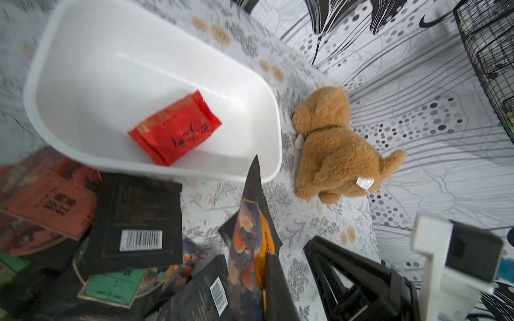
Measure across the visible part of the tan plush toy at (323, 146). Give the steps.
True size ≈ 20.7 cm
Edges: (293, 115), (369, 192)
Size in pixels = √((369 - 293)² + (192 - 115)²) = 108 px
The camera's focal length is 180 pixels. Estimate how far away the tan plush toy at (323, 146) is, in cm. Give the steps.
Distance from the camera = focal length · true size / size in pixels = 180 · 20.7 / 108 = 34.5 cm
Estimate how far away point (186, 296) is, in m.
0.08
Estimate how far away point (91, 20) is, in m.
0.17
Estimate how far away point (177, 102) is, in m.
0.23
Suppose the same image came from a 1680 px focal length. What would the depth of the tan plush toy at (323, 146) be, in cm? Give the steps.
Distance from the camera = focal length · true size / size in pixels = 1680 · 20.7 / 108 = 322.0 cm
